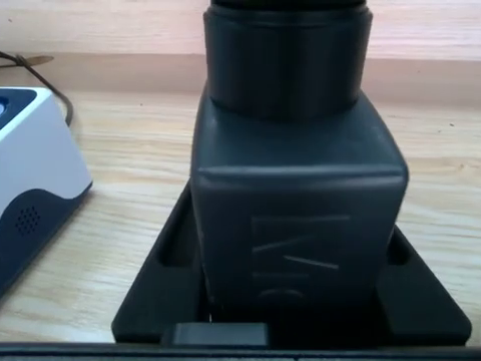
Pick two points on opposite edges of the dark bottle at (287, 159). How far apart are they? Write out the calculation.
Actual size ≈ 3.7 cm
Edges: (191, 159), (403, 159)
Size in pixels = 403 − 191 = 212 px
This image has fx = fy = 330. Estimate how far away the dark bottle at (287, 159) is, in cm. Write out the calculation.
Depth = focal length × actual size ÷ size in pixels = 330 × 3.7 ÷ 212 = 5.8 cm
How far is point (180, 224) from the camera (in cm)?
9.1
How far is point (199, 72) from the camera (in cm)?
38.9
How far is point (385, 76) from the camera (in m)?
0.347
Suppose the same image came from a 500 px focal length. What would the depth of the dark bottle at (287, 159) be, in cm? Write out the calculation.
Depth = focal length × actual size ÷ size in pixels = 500 × 3.7 ÷ 212 = 8.7 cm
